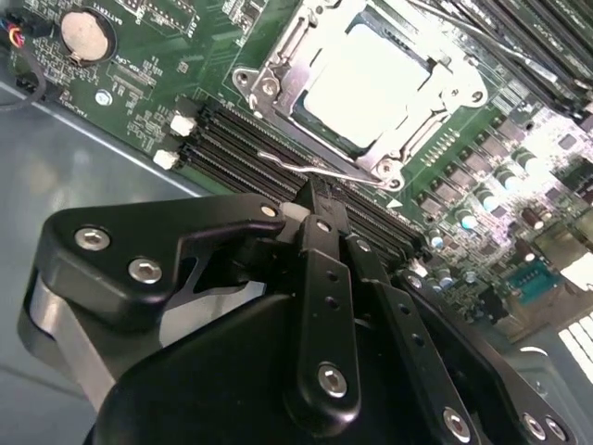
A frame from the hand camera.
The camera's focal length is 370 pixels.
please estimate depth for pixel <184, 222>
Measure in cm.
8.8 centimeters
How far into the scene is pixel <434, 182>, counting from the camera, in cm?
19.3 centimeters
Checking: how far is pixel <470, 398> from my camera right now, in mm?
91 millimeters
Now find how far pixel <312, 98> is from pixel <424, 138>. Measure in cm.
5.8 centimeters
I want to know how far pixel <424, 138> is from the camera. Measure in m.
0.177 meters
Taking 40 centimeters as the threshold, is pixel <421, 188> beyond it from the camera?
nope
